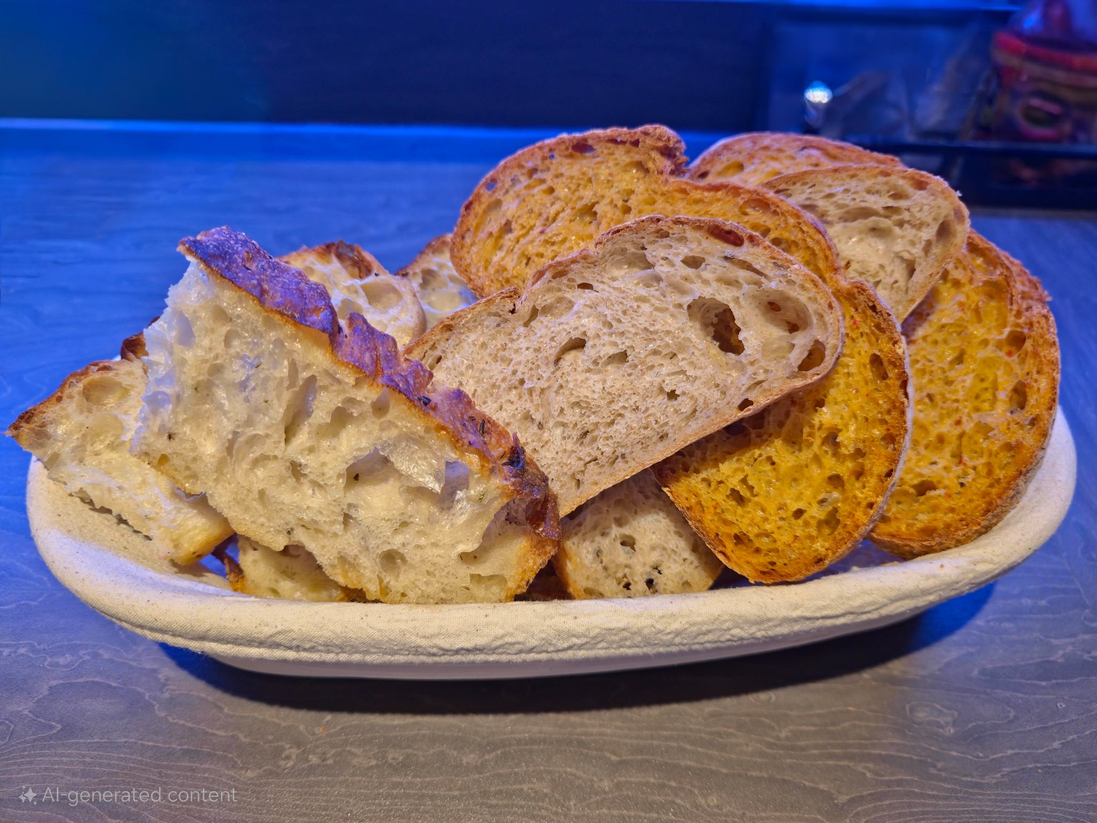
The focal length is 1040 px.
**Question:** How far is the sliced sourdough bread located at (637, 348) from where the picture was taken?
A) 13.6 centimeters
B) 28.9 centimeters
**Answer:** B

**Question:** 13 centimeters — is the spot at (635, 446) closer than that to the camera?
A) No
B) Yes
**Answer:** A

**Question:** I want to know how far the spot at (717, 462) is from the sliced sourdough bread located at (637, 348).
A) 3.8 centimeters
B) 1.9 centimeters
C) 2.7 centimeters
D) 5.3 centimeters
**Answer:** A

